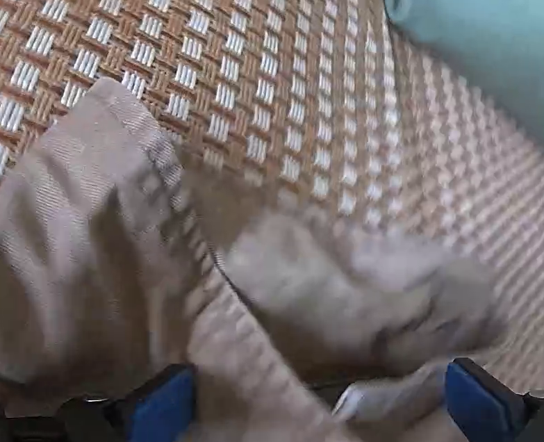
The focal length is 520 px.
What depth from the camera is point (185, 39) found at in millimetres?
197

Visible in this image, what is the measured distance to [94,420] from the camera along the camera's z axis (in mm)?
86

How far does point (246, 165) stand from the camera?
20.5cm

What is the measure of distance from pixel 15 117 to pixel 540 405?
0.532 ft

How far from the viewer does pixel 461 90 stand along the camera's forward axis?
0.340 m

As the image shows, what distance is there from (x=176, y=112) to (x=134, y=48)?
30 millimetres

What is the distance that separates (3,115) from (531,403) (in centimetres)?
16.3

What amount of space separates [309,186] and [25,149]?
0.396 feet

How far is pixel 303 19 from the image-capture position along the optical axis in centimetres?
24.7

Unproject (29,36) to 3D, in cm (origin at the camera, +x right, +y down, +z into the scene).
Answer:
(-8.3, -6.3, 15.5)

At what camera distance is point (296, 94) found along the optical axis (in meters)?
0.231

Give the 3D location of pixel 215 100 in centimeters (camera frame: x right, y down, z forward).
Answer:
(-2.3, -4.8, 20.1)

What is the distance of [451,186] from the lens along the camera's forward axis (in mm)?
299

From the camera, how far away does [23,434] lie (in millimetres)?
80

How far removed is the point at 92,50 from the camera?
170mm

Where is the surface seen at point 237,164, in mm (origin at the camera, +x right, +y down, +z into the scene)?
(-14, -22, 202)

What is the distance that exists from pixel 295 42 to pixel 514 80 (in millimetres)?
200
